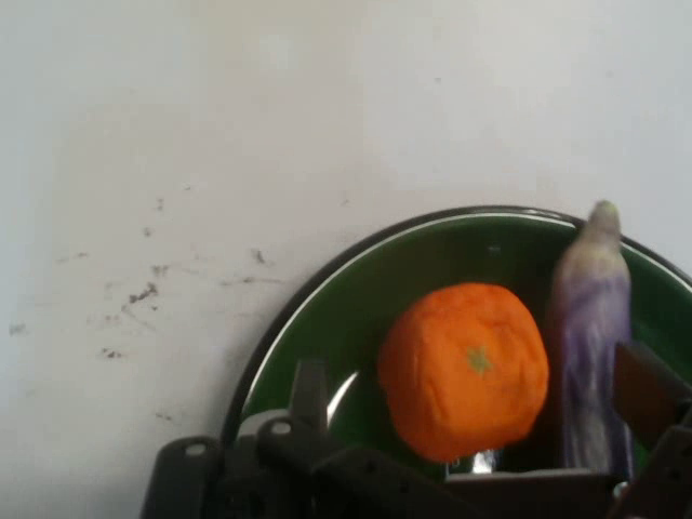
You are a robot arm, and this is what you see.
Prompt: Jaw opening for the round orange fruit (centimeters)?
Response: 6.2

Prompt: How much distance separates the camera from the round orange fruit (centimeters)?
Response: 22.6

